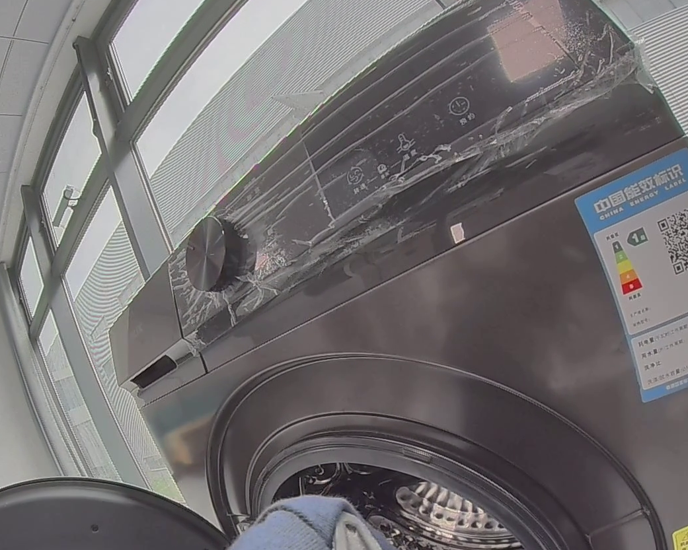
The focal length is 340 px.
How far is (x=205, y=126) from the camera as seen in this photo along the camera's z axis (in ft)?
4.33

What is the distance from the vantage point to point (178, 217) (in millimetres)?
1446

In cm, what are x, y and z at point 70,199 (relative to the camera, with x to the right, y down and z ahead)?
(-176.2, -56.1, 185.3)

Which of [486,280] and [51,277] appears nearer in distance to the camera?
[486,280]

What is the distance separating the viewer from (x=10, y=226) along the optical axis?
250.8cm

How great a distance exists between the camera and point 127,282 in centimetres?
168.0

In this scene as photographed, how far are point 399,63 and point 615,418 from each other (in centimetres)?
22.6

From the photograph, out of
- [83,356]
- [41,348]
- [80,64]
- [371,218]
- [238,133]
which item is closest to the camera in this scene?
[371,218]

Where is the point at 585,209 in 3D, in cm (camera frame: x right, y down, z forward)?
(11.5, -3.4, 14.7)

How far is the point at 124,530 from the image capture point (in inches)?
10.19

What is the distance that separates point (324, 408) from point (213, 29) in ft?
5.21

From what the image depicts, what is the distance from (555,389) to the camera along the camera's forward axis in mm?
161

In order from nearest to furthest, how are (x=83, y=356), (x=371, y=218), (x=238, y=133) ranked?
(x=371, y=218) → (x=238, y=133) → (x=83, y=356)

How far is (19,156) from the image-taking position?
2.01 metres

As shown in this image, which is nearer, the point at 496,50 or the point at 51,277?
the point at 496,50

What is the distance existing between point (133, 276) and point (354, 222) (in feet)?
5.99

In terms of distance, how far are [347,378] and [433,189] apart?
0.440 feet

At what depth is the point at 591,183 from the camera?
0.14 m

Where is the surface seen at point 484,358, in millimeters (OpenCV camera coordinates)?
(78, 44, 179)

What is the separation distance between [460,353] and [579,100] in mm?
142

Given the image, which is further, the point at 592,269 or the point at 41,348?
the point at 41,348

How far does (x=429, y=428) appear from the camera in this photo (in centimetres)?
20.8

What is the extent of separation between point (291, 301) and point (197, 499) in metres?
0.34
